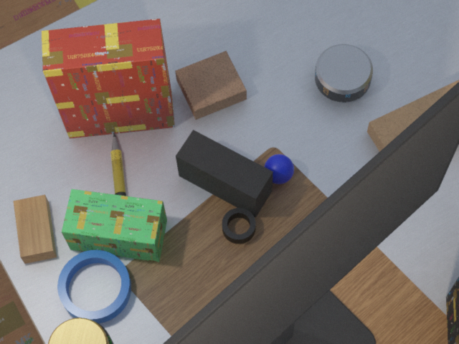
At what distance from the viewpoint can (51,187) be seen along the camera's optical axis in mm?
1431

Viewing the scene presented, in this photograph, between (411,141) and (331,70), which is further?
(331,70)

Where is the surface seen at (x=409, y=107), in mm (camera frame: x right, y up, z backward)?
(261, 93, -1433)

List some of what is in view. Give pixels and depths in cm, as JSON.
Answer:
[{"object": "block", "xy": [224, 173], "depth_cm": 135.7}]

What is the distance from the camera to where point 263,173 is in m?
1.355

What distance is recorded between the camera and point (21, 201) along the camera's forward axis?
1392 millimetres

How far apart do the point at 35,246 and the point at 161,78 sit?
0.956 ft

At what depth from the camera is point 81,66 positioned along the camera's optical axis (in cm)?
127.9

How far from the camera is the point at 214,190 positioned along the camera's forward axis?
140.0 cm

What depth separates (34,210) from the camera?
4.547 ft

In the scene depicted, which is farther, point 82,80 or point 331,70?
point 331,70

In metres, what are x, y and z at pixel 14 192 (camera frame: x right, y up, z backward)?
(-0.311, -0.030, -1.429)

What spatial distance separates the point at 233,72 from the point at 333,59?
5.93 inches

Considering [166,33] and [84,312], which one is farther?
[166,33]

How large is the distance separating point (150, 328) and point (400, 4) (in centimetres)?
63.7

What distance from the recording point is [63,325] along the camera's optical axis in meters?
1.214

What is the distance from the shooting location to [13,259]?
1.388 m

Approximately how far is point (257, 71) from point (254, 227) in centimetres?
26.2
